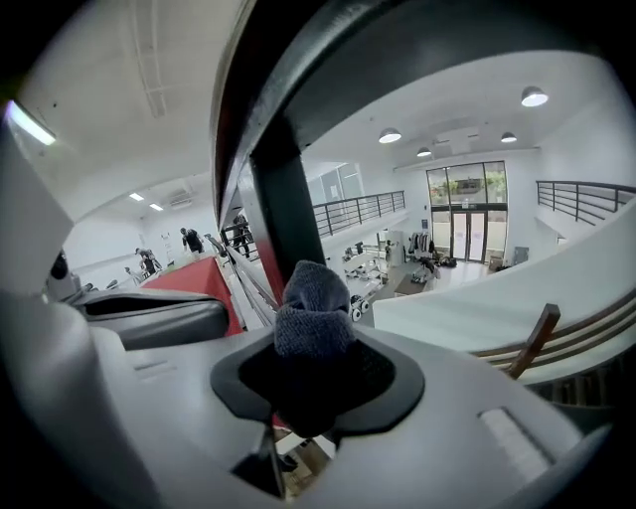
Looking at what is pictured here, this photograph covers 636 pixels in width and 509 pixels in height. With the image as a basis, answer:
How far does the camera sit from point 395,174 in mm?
6286

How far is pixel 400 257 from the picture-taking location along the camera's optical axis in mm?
7543

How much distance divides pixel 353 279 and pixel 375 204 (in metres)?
2.989

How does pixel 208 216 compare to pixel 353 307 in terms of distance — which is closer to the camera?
pixel 353 307

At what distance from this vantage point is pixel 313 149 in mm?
3373

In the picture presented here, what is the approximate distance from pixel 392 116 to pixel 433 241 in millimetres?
5812

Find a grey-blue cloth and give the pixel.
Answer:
[312,304]

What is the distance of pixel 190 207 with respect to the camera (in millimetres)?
5575

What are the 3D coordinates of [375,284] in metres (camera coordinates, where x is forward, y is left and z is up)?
(5.423, -1.996, -1.327)

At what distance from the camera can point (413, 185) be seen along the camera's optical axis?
6.129 metres

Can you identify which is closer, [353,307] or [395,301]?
[395,301]

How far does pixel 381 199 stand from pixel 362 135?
250.1 centimetres

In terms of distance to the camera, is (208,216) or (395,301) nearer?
(395,301)

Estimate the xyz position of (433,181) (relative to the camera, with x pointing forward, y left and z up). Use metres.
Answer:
(5.541, -5.042, 3.095)

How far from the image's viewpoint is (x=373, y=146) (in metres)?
4.638

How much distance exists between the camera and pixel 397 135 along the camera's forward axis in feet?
8.275

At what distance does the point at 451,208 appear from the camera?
535.4 centimetres

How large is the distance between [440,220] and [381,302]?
6397 millimetres
